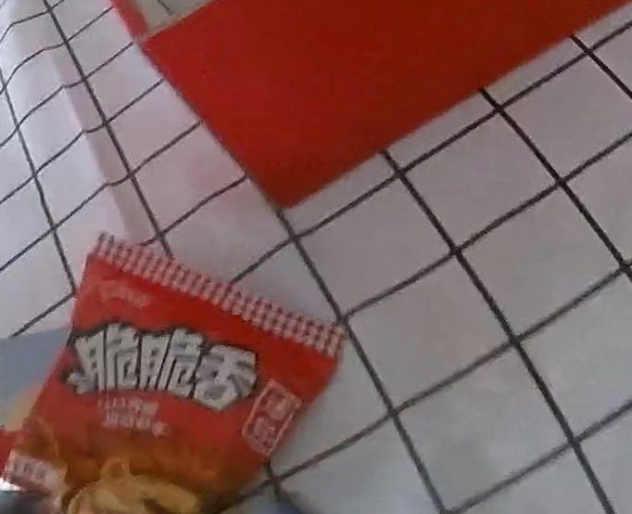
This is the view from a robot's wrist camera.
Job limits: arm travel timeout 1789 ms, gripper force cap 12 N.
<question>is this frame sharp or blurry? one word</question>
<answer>Blurry</answer>
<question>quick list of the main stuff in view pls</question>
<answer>snack packet, red box-like object, checked cloth</answer>
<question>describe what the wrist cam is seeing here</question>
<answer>A red snack packet with white Chinese lettering lies on a white cloth with a black grid pattern. Part of a red box-like object comes in from the top edge. Something partly cut off shows at the lower left, next to the packet.</answer>
<question>What's the range from the camera to pixel (37, 87)?</question>
<answer>13.3 inches.</answer>
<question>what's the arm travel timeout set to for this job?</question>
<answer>The arm travel timeout is 1789 ms.</answer>
